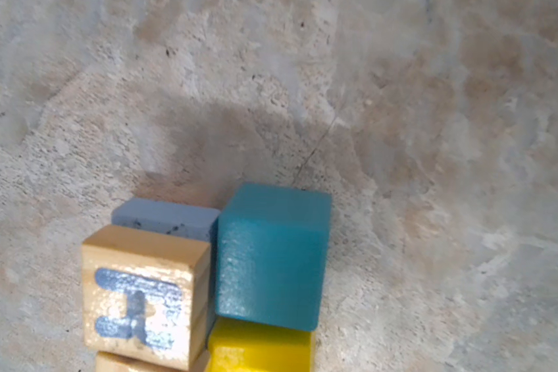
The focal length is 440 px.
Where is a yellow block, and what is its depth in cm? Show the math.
Pixel: (256, 356)
Endpoints: (209, 355), (312, 360)
Size in pixels = √((312 - 209)² + (360 - 355)²) = 103 px
Actual size ≈ 2.9 cm
Depth = focal length · actual size / size in pixels = 440 · 2.9 / 103 = 12.4 cm
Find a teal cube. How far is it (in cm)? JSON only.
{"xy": [272, 257], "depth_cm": 11.7}
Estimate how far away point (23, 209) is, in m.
0.16
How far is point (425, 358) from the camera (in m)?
0.15
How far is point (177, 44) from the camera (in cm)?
13.7
